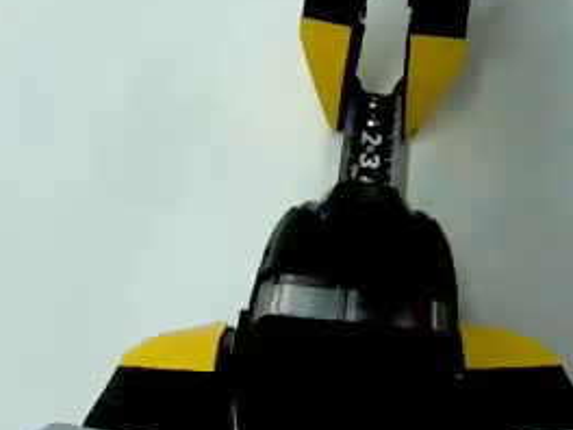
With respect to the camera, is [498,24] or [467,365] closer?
[467,365]

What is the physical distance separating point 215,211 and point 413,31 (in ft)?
0.351

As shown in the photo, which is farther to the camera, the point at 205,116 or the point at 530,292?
the point at 205,116

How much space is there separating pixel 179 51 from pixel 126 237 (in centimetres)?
10.2

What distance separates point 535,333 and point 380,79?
13.4 centimetres

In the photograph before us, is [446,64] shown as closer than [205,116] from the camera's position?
Yes

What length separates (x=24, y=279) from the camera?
0.188 meters

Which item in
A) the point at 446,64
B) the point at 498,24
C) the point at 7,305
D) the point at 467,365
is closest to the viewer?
the point at 467,365

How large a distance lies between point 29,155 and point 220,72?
0.364 ft

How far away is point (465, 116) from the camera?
0.195 meters

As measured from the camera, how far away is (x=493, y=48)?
207 millimetres

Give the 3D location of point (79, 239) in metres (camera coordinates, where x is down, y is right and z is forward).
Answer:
(0.015, -0.093, 0.192)

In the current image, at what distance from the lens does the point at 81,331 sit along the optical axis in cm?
17.6

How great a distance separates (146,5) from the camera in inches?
9.59

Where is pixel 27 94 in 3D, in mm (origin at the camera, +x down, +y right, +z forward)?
(-60, -152, 229)

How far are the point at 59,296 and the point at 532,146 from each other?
0.724 feet

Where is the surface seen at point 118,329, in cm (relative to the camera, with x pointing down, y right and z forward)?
(4.8, -6.9, 17.5)

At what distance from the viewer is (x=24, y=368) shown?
17.2 cm

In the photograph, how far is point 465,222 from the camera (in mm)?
178

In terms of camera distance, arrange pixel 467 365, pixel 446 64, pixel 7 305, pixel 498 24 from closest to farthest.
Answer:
pixel 467 365
pixel 446 64
pixel 7 305
pixel 498 24

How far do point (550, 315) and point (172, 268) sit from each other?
152 millimetres

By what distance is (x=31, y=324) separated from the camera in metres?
0.179

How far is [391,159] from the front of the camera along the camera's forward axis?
18.4cm
